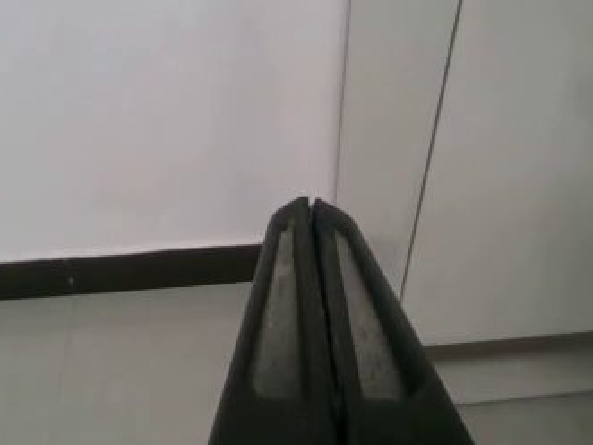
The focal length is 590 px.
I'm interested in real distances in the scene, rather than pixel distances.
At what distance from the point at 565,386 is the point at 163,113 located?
0.595 meters

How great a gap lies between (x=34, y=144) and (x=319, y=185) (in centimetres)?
34.1

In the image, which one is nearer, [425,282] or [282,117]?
[425,282]

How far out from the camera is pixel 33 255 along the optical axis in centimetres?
72.7

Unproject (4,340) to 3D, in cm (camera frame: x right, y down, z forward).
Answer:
(-37.5, 15.1, 72.0)

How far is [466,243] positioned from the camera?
522 mm

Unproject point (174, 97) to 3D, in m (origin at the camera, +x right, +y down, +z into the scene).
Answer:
(-0.136, -0.138, 0.647)

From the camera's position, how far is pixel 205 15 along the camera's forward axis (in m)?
0.602

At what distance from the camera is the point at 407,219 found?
1.668 feet

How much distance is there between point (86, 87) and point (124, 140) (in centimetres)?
7.3

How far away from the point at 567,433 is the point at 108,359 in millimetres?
567

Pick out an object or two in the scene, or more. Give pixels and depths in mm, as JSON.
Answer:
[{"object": "cabinet", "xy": [552, 128], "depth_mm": 461}]

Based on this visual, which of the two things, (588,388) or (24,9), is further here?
(588,388)

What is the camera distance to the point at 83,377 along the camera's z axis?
69.6cm

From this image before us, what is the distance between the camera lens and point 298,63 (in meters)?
0.648

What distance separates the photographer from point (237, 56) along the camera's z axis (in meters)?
0.631

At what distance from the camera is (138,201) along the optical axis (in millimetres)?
712
